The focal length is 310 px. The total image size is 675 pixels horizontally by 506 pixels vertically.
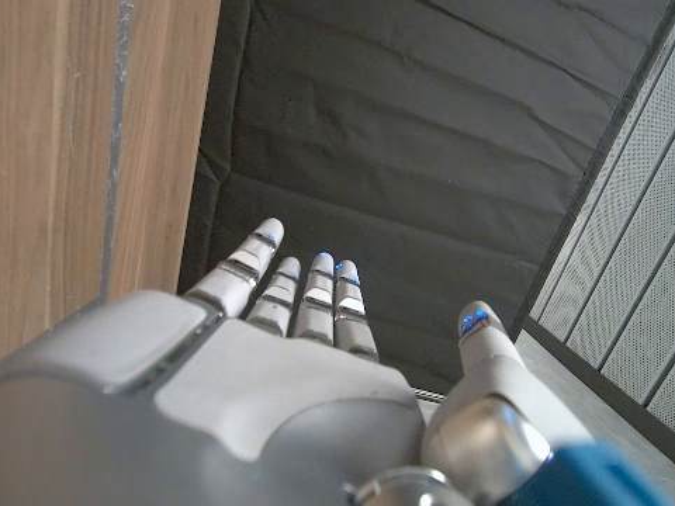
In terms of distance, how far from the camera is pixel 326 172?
2.146ft

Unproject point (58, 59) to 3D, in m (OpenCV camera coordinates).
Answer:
(-0.235, -0.151, 0.295)

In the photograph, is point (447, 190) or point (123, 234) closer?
point (123, 234)

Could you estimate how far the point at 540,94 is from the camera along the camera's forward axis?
24.50 inches

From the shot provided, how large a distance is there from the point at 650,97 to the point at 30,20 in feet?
6.496

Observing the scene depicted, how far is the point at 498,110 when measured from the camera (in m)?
0.628

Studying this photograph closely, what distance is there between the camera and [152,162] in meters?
0.485

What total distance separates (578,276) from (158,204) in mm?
1698

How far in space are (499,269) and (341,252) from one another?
382 millimetres

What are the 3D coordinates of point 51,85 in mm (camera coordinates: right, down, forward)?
(-240, -131, 294)

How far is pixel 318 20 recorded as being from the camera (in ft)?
1.920

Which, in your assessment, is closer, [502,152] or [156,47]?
[156,47]

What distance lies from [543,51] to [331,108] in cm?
43.2

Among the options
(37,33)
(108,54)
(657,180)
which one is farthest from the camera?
(657,180)

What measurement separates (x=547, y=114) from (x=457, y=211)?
0.840ft

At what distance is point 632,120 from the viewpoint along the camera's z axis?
136.0 centimetres

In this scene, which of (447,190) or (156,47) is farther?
(447,190)

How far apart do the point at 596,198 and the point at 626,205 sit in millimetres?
161

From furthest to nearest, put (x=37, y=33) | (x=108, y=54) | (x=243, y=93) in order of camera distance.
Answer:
(x=243, y=93)
(x=108, y=54)
(x=37, y=33)

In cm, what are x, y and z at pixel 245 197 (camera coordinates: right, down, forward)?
(-18.5, -10.3, 66.6)

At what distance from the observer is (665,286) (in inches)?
41.17

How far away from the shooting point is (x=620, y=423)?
101.6cm

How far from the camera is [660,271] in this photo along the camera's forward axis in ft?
3.531
